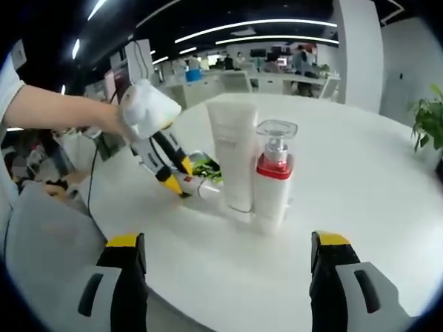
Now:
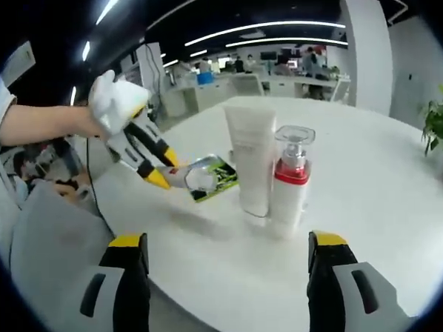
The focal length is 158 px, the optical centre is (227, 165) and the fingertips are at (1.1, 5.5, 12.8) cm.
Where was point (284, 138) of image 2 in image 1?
[266, 132]
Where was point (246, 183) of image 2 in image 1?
[229, 178]
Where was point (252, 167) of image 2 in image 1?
[235, 162]
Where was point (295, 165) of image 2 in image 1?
[278, 159]
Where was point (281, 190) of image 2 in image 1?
[264, 185]
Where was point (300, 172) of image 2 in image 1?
[283, 166]
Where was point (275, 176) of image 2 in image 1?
[257, 170]
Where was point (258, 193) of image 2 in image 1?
[242, 189]
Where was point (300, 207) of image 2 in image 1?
[284, 202]
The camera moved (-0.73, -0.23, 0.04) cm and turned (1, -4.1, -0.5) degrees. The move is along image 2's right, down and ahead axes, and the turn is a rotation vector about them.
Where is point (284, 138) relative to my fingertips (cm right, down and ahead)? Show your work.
In image 1: (266, 132)
Lens distortion: small
With the camera's turn undone = (266, 132) rotated by (-1, 4.1, 0.5) degrees = (278, 135)
Disparity in x = 278 - 284 = -6 px, too small to triangulate
Depth ≈ 14.4 cm
Right of the camera ≈ 5.5 cm
Down from the camera ≈ -2.7 cm
From the fingertips = (right, down, depth) - fingertips = (5.5, -2.7, 14.4) - (1.1, 5.5, 12.8) = (4.4, -8.2, 1.6) cm
Between the fingers? no
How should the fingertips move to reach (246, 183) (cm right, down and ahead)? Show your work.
In image 1: (229, 178)
Lens distortion: small
With the camera's turn undone = (229, 178) rotated by (-1, 4.1, 0.5) degrees = (240, 181)
Disparity in x = 240 - 246 = -6 px, too small to triangulate
Depth ≈ 20.0 cm
Right of the camera = (x - centre x) * depth / focal length = (246 - 227) * 20.0 / 158 = 2.4 cm
Down from the camera = (y - centre y) * depth / focal length = (183 - 165) * 20.0 / 158 = 2.3 cm
From the fingertips = (right, down, depth) - fingertips = (2.4, 2.3, 20.0) - (1.1, 5.5, 12.8) = (1.3, -3.2, 7.2) cm
Between the fingers? no
